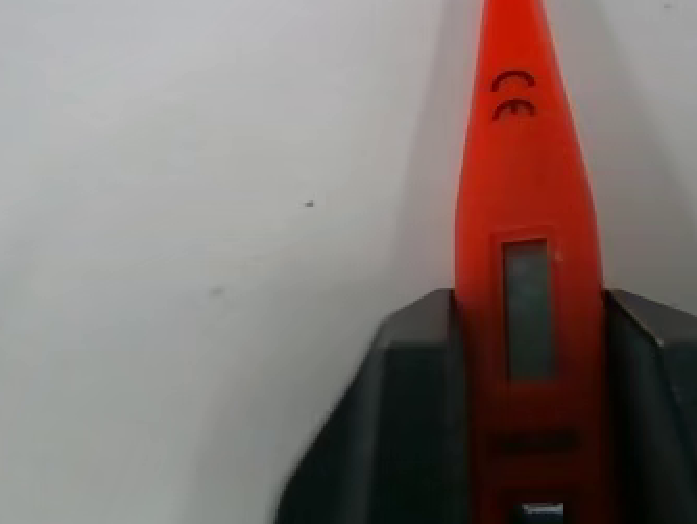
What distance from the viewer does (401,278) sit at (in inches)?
4.03

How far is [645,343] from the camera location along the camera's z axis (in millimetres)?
75

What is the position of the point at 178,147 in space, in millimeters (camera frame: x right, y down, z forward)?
(-22, -15, 114)

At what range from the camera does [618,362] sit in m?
0.08

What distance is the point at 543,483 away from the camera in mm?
78

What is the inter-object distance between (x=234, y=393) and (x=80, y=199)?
34 mm

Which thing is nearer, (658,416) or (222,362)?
(658,416)

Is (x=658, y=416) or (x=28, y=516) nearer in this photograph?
(x=658, y=416)

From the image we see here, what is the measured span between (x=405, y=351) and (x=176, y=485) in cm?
4.1

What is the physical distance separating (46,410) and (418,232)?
5.2 centimetres

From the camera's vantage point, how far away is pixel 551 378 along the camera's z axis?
0.08 meters

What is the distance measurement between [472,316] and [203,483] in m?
0.04

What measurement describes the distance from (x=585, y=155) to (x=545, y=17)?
0.02 meters

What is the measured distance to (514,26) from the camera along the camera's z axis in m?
0.10

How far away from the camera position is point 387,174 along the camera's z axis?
10.7 cm

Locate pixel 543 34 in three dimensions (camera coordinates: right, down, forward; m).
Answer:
(0.024, -0.028, 0.098)

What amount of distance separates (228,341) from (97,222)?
2.4 centimetres

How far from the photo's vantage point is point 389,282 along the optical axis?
103 millimetres

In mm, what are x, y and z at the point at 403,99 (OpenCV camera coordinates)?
(8, -22, 110)

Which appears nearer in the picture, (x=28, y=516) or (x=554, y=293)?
(x=554, y=293)

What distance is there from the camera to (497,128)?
9.3 cm
